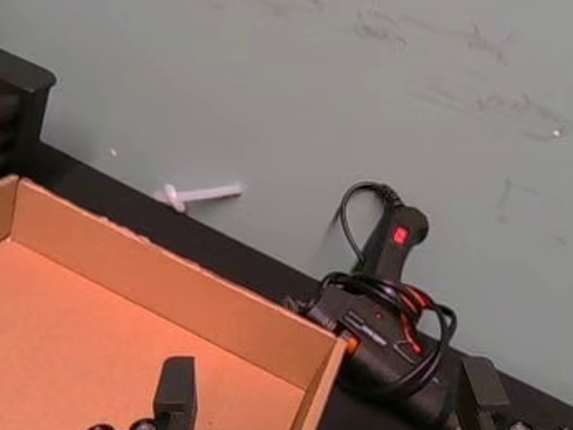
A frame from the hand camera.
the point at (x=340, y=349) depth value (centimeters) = 32.5
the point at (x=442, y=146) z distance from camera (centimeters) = 38.9
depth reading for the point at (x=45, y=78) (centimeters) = 36.1
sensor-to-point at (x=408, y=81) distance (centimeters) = 38.3
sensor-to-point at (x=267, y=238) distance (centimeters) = 45.5
